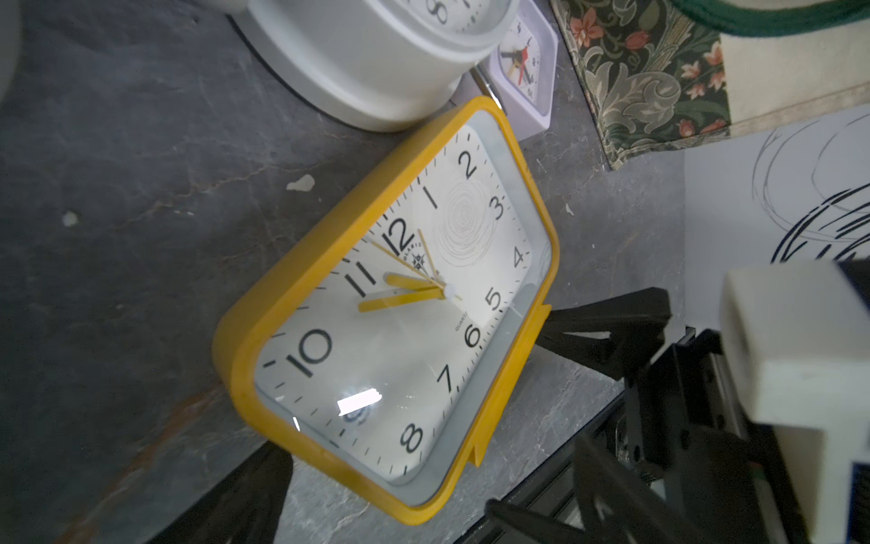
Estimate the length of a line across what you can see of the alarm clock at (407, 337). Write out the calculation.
Actual span ≈ 15.3 cm
Opposite edges: (290, 452), (543, 204)
Span in pixels = sqrt((543 - 290)^2 + (452 - 204)^2) = 354 px
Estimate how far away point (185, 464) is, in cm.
9.9
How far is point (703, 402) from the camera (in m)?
0.15
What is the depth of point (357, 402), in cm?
10.8
